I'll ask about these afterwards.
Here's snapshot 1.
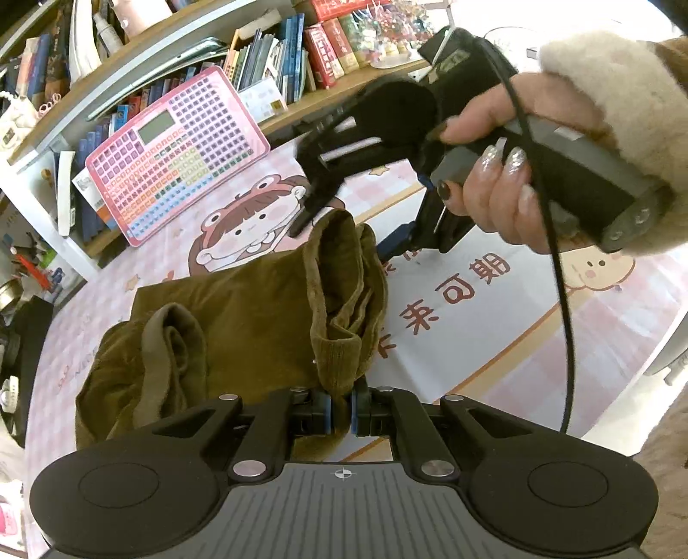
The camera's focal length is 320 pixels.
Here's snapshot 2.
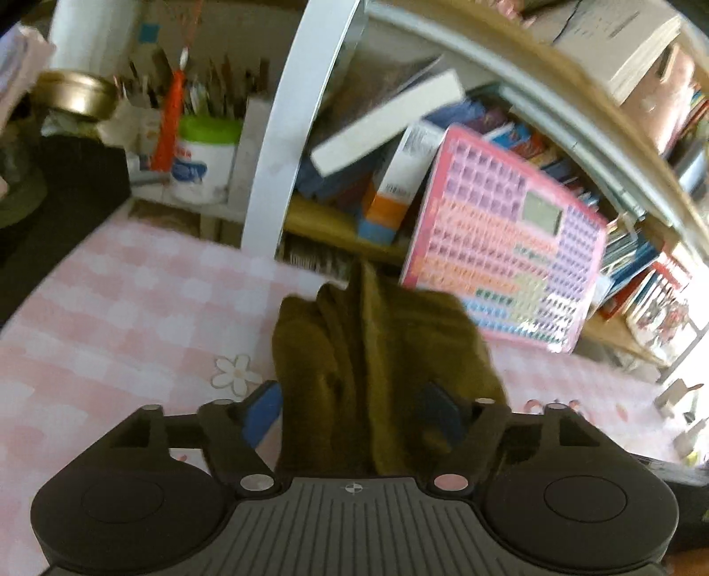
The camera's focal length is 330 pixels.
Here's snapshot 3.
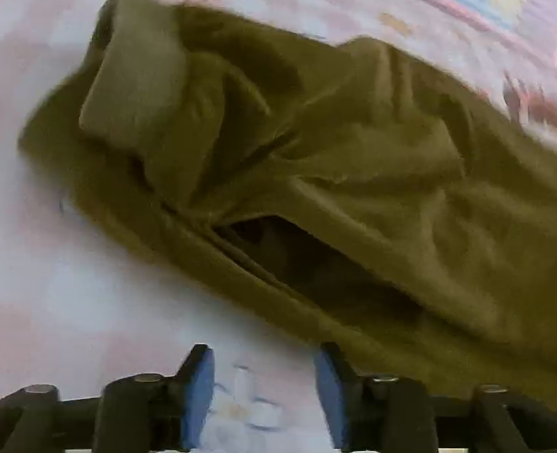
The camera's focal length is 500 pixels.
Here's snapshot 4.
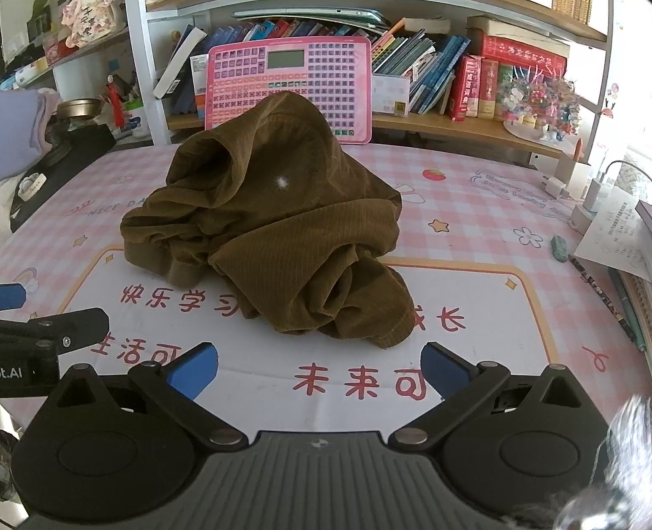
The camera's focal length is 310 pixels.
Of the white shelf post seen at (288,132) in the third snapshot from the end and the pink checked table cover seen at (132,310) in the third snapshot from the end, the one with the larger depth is the white shelf post.
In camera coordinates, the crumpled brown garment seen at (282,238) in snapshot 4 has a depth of 9 inches.
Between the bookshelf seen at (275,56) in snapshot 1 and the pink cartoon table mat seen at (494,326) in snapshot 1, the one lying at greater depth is the bookshelf.
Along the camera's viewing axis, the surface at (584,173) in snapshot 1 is 4 inches out.
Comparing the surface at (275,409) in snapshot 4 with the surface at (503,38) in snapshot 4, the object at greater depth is the surface at (503,38) in snapshot 4.
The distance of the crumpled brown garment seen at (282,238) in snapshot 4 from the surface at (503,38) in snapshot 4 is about 24 inches.
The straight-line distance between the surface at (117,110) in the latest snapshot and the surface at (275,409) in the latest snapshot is 30 inches.
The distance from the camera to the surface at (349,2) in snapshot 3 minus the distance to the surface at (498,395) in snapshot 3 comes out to 13 inches.
